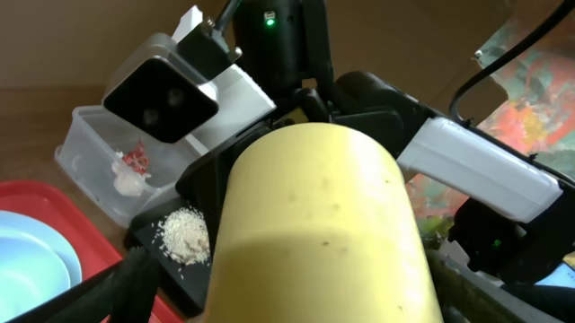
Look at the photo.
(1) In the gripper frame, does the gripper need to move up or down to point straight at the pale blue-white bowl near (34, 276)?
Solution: Shift down.
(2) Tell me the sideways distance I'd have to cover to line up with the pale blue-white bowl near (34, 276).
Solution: Maybe 11.5 inches left.
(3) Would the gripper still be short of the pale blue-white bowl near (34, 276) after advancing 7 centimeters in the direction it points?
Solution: yes
